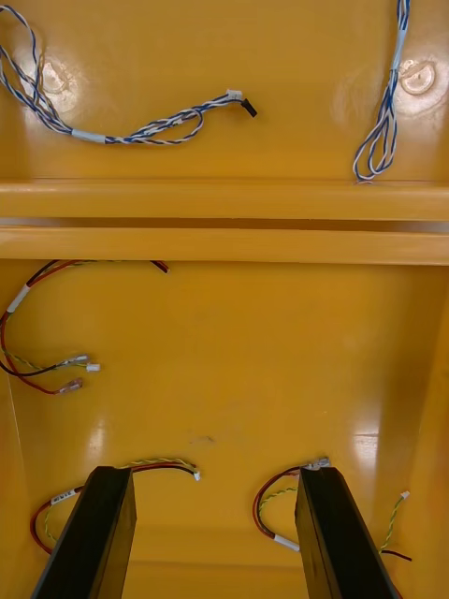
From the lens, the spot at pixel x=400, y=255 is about 0.172 m away.
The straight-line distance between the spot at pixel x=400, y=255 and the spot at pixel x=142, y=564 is 0.316 m.
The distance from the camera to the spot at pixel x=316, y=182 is 0.223 m.
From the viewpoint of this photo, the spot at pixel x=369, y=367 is 0.258 m away.
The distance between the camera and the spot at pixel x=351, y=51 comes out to 0.204 m.
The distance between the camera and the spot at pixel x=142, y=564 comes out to 0.307 m.
